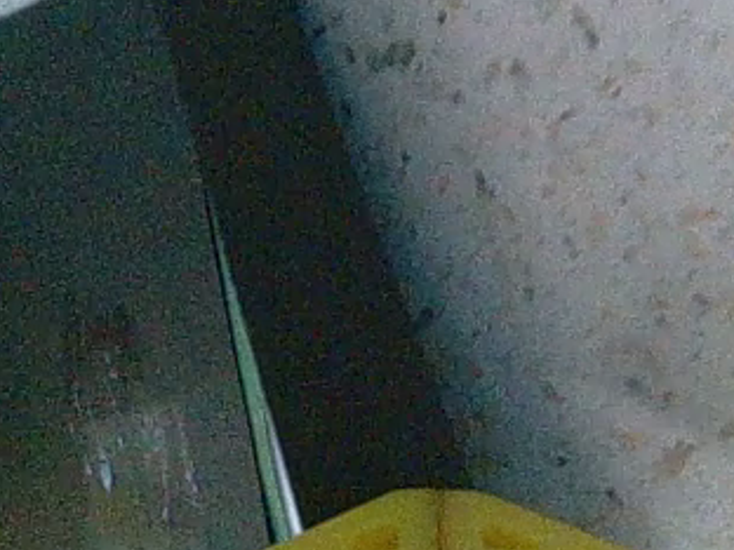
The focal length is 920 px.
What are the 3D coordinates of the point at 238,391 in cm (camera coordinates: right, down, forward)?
(-1.7, 1.6, 13.0)

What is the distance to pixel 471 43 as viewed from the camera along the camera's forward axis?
108 millimetres

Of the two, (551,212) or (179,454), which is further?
(179,454)

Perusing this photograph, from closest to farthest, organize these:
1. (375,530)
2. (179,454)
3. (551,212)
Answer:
(375,530) < (551,212) < (179,454)

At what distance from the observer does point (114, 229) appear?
5.55 inches

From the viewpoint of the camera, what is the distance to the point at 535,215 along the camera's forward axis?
10.8cm

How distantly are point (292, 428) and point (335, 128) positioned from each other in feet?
0.125

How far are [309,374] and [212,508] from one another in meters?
0.038

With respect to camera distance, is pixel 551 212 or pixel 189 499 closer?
pixel 551 212

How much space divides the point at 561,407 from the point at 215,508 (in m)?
0.057

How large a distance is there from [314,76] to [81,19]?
43mm

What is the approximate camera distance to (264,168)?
116 millimetres

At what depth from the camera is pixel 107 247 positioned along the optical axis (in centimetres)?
14.3

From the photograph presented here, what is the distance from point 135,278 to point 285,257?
34mm

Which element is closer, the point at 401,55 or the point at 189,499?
the point at 401,55

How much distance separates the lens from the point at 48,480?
169 millimetres

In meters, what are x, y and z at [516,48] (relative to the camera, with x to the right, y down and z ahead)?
(0.017, -0.027, 0.105)

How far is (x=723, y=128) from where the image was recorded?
94 mm

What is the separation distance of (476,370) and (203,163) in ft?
0.140

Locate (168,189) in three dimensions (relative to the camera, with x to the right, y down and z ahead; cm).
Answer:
(-2.8, -1.2, 13.0)

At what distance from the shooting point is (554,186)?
106 mm

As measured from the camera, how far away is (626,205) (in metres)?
0.102

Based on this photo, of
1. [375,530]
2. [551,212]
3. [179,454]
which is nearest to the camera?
[375,530]
